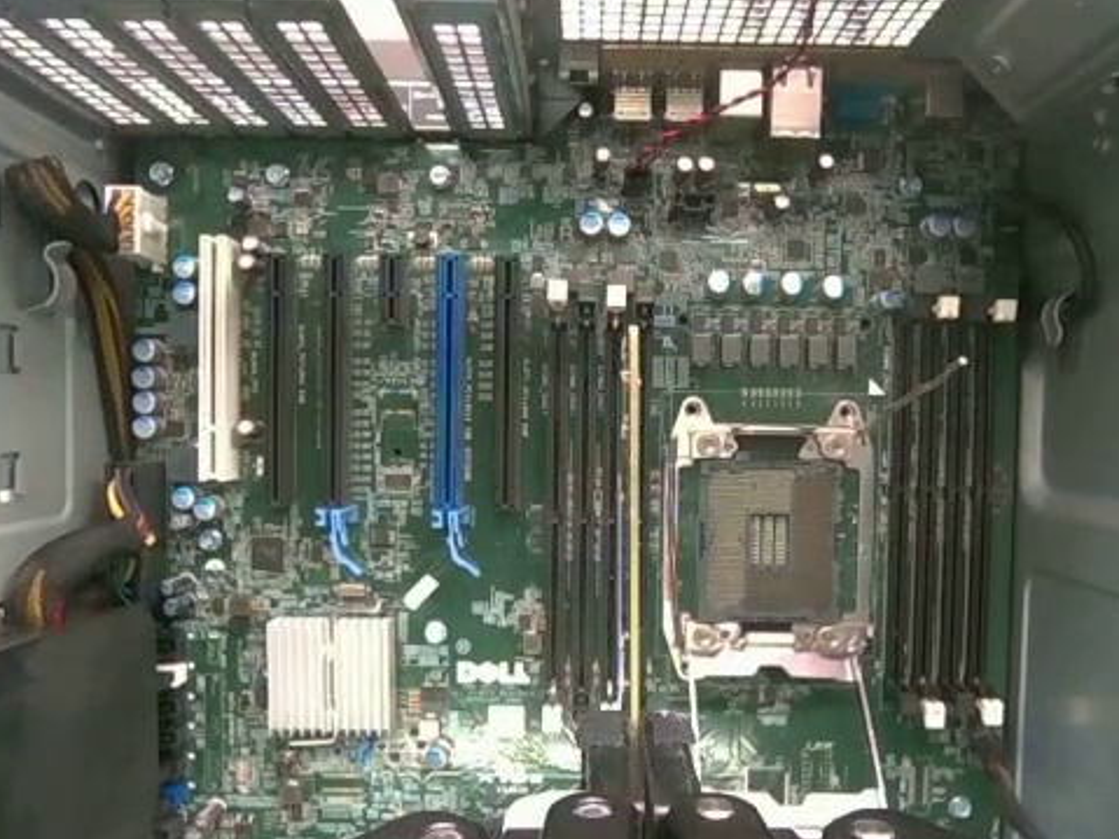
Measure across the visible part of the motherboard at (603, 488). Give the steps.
Real size ~ 30.3 cm
Edges: (172, 518), (1011, 460)
Size in the image = sqrt((1011 - 172)**2 + (518 - 460)**2) = 841 px
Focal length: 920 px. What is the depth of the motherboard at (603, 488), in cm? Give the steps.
Depth = focal length * real size / size in the image = 920 * 30.3 / 841 = 33.1 cm
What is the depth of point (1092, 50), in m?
0.234
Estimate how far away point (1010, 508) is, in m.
0.337
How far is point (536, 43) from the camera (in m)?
0.290
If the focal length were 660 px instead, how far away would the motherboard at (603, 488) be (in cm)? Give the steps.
Depth = focal length * real size / size in the image = 660 * 30.3 / 841 = 23.8 cm
